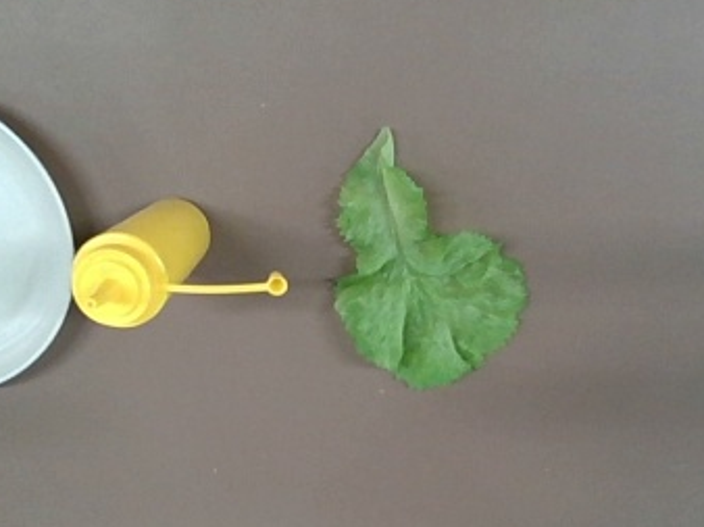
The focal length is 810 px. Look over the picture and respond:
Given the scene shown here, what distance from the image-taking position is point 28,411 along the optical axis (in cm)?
55.6

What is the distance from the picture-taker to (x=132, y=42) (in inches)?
19.80

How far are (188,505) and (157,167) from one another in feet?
0.793

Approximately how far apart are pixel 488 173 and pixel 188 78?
7.74 inches

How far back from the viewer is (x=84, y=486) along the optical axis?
56.9 centimetres

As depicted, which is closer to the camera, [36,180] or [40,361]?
[36,180]

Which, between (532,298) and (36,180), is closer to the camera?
(36,180)

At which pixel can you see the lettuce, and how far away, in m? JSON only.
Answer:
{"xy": [423, 273], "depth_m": 0.521}

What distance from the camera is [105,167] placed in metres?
0.519

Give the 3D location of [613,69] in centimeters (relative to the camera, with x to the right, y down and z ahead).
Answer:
(16.0, -11.8, 50.8)

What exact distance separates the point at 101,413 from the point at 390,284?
22.3cm

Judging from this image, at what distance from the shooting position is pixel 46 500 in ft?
1.874

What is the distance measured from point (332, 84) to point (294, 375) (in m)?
0.194

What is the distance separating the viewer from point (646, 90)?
51.0 cm

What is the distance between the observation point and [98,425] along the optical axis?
1.832 ft

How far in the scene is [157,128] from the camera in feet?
1.686

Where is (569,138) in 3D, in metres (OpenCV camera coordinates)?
(0.137, -0.078, 0.517)

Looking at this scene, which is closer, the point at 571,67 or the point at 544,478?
the point at 571,67
